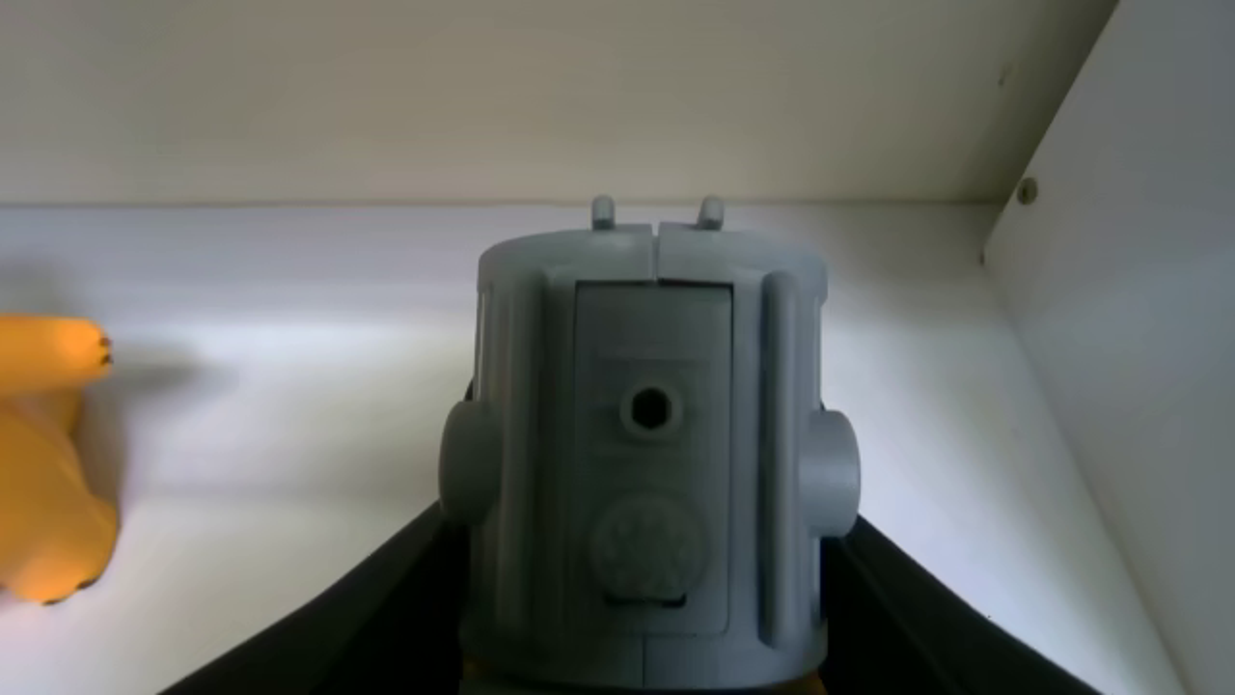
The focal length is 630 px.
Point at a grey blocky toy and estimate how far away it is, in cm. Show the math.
Location: (651, 464)
Opposite edges: (442, 444), (855, 444)
Apparent span = 855 − 442 = 413 px
Physical span ≈ 5.3 cm
Depth = focal length × physical span / apparent span = 630 × 5.3 / 413 = 8.1 cm
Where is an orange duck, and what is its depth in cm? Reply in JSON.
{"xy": [49, 464], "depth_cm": 14.2}
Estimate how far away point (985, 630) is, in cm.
6.8
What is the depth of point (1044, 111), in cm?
19.3
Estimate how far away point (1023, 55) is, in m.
0.180
